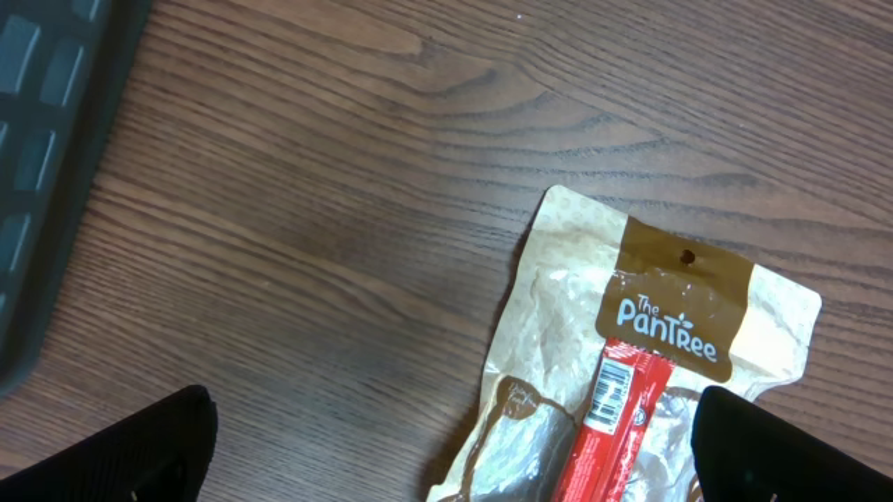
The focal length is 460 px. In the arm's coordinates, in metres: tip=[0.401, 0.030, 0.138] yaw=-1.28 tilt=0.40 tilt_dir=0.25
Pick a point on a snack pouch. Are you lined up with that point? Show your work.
Snack pouch: pixel (656, 347)
Where the gripper would land: (441, 300)
Offset right in the image ≈ 0.102 m
Offset up in the image ≈ -0.018 m
Image right, in the arm's axes = (cos(yaw), sin(yaw)) = (cos(-1.28), sin(-1.28)) = (0.287, -0.958)
Image up, in the arm's axes = (-sin(yaw), cos(yaw)) = (0.958, 0.287)
Move = offset right * image right + offset up * image up = 0.102 * (0.287, -0.958) + (-0.018) * (0.958, 0.287) = (0.012, -0.103) m
Goal = tip + move = (0.401, 0.030) + (0.012, -0.103) = (0.413, -0.073) m
Distance to move = sqrt(0.012^2 + (-0.103)^2) = 0.104 m
Lined up (within 0.02 m)? 0.104 >= 0.02, so no
